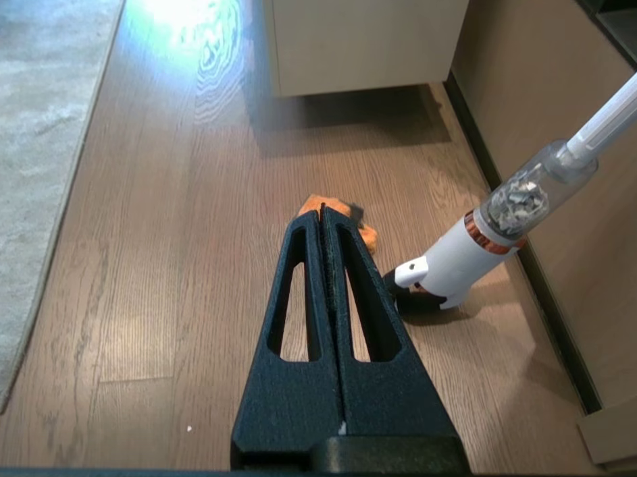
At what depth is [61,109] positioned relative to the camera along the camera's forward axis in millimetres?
1073

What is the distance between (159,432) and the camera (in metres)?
0.647

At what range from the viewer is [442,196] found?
3.031 feet

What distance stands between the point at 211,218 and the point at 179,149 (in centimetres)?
23.1

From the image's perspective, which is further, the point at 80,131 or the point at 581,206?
the point at 80,131

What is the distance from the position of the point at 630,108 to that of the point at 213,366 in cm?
65.4

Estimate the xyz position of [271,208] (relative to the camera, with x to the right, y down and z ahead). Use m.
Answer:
(-0.104, -0.063, 0.900)

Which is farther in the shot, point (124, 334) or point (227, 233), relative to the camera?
point (227, 233)

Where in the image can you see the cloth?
(365, 233)

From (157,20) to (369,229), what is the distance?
40.16 inches

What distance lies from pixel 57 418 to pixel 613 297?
853 millimetres

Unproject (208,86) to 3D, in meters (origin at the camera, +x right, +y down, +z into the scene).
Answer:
(-0.298, -0.405, 1.130)

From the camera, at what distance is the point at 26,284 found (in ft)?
2.566

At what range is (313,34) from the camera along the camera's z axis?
0.827 m

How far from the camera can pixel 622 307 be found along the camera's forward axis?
23.85 inches

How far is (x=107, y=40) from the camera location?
125.1 centimetres

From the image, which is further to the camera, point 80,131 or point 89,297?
point 80,131

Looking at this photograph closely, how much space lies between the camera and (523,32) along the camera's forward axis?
2.495 ft
